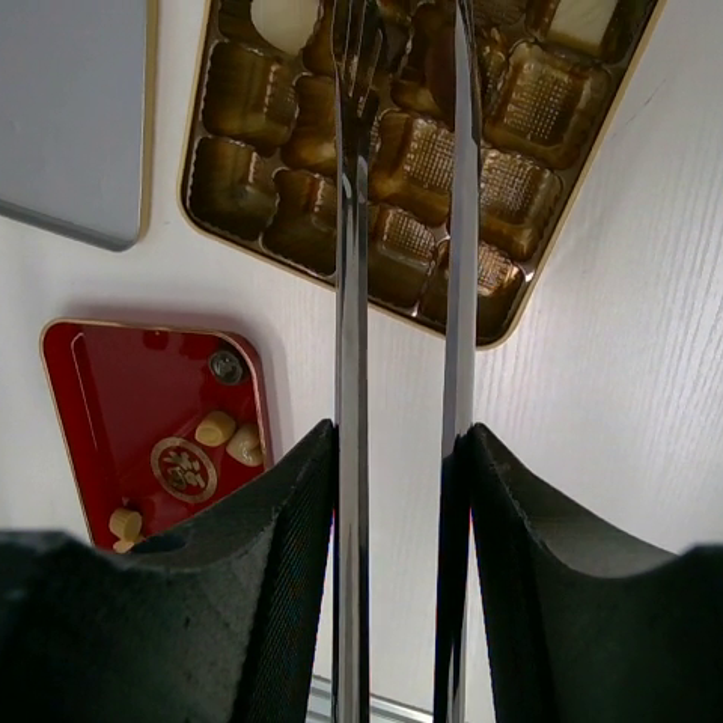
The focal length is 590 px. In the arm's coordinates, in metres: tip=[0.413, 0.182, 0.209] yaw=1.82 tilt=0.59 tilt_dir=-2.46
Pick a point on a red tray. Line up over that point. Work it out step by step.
Red tray: pixel (134, 387)
Where the gripper would land: (491, 296)
Gap right in the image: about -0.254 m
Gap up in the image: about -0.093 m
Image right, in the arm's axes = (cos(yaw), sin(yaw)) = (cos(1.82), sin(1.82)) = (-0.247, 0.969)
Image up, in the arm's axes = (-sin(yaw), cos(yaw)) = (-0.969, -0.247)
Move = gap right * image right + gap up * image up = -0.254 * (-0.247, 0.969) + (-0.093) * (-0.969, -0.247) = (0.153, -0.223) m
New position = tip + move = (0.413, 0.182) + (0.153, -0.223) = (0.566, -0.041) m
Distance to move = sqrt(0.153^2 + (-0.223)^2) = 0.270 m
Lined up before the move (within 0.02 m)? 0.270 >= 0.02, so no
